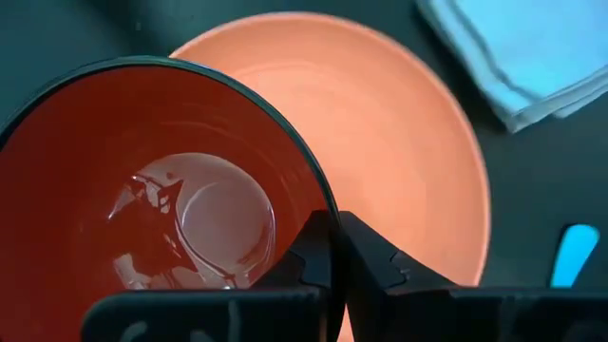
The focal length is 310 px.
Q: For this image, is the bowl at (143, 191) less than 5 cm away from the camera? Yes or no?
A: no
Q: What is the depth value of pixel (377, 249)? Reply in plain English.
A: That's 7.4 cm.
Q: what's the real distance the bowl at (143, 191) to pixel (377, 249)
Reply in plain English.
A: The distance is about 10.4 cm.
Q: How far does the camera sit from pixel (111, 41)? Reply in plain English.
A: Maybe 25.2 cm.
Q: What distance separates pixel (232, 280) from the camera? Reply in plain English.
A: About 13.2 cm from the camera.
Q: Going by depth from the camera, is pixel (532, 247) the nearer one relative to pixel (171, 84)? Yes or no?
A: no
